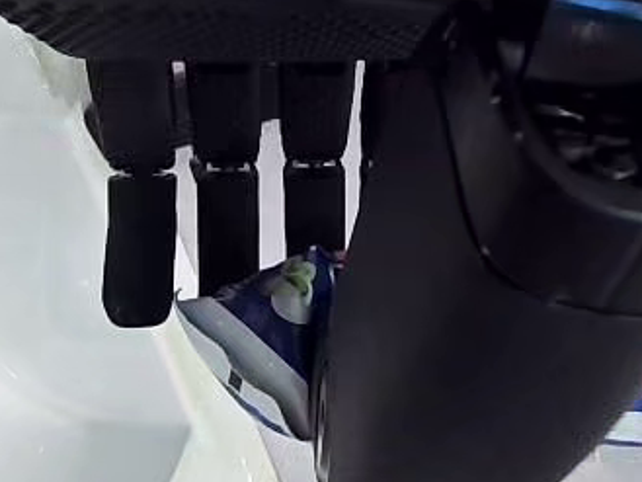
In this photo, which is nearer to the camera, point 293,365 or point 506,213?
point 506,213

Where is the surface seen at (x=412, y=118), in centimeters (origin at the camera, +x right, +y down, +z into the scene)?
(0.9, -1.3, 6.0)

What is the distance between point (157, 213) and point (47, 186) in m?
0.287

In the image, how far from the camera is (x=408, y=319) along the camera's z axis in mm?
63

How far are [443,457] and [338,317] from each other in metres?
0.022

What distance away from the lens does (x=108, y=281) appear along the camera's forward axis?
0.146 metres

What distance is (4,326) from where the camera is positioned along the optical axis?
0.406 metres

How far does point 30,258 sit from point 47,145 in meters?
0.078

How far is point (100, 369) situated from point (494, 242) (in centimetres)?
42.1

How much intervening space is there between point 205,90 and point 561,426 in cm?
9.6

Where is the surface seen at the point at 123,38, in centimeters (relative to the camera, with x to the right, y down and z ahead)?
(-2.8, -2.9, 8.3)

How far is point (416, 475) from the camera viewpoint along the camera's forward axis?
0.255 ft

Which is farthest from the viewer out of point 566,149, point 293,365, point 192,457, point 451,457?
point 192,457

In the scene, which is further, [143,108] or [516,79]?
[143,108]

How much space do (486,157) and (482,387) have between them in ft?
0.083

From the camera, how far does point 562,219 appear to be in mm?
47

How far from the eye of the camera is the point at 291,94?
12.4cm

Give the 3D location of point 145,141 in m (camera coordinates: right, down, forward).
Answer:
(-0.039, -0.022, 0.131)

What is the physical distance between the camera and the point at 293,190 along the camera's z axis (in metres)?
0.137

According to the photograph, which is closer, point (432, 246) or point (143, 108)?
point (432, 246)

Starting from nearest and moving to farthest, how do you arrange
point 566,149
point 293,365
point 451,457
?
point 566,149 < point 451,457 < point 293,365

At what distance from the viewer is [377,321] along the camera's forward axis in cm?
6.9

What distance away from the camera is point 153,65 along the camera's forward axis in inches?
4.64
